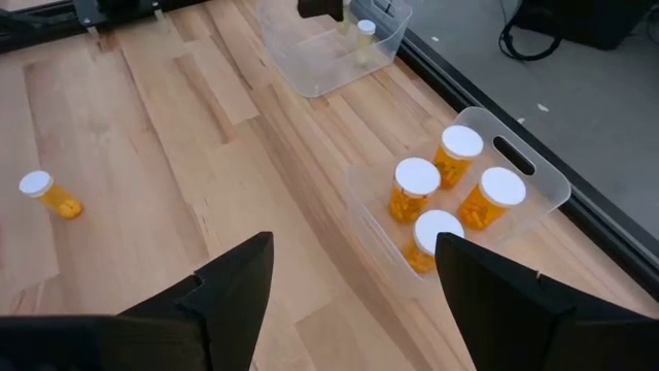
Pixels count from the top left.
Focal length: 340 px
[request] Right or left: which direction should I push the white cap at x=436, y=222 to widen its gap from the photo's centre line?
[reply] Right.
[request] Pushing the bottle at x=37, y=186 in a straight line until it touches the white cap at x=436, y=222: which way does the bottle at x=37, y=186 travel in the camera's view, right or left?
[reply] Right.
